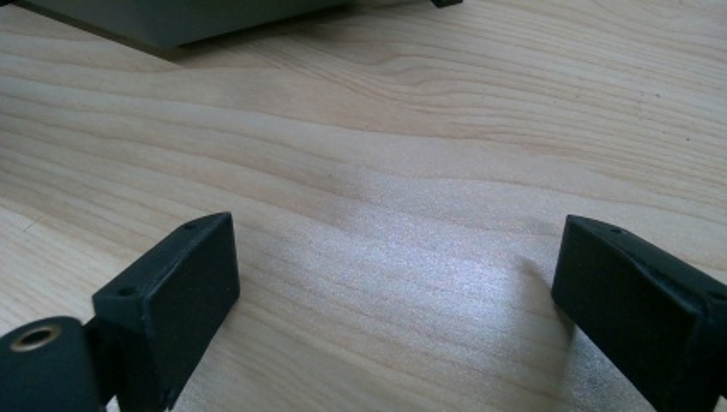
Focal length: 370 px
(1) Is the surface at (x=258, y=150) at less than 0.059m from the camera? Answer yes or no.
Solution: No.
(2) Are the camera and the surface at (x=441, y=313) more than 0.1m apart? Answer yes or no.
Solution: No.
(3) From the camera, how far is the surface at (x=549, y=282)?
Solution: About 0.077m.
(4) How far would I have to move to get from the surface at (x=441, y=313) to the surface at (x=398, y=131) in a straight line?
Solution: About 0.046m.
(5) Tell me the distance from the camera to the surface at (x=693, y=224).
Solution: About 0.084m.
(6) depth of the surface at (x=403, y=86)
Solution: About 0.102m.
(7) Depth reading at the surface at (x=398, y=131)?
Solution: About 0.095m.
